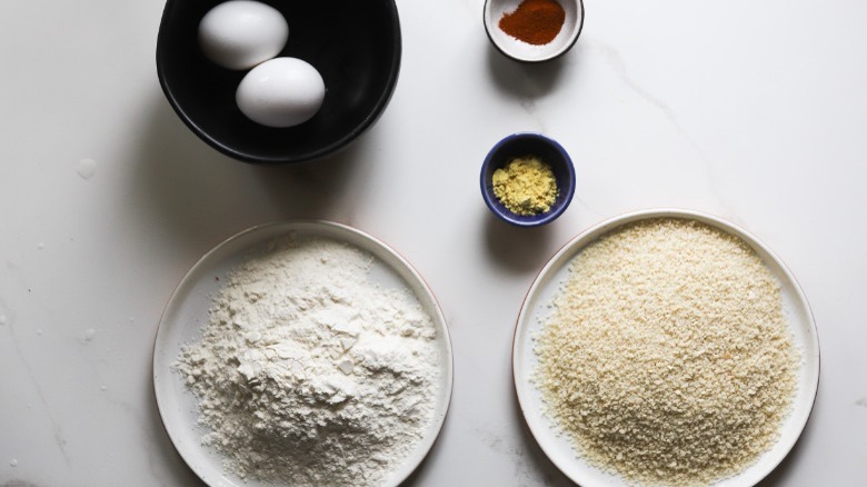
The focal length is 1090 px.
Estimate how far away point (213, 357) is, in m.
0.736
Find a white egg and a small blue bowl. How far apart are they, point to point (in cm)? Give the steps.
White egg: pixel (281, 92), depth ≈ 68.2 cm
Small blue bowl: pixel (524, 150), depth ≈ 73.9 cm
Difference in the image plane ≈ 15.9 cm
Depth difference = 73.9 - 68.2 = 5.7 cm
Total distance = √(difference in the image plane² + depth difference²) = √(15.9² + 5.7²) = 16.9 cm
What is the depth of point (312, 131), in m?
0.730
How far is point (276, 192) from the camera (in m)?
0.763
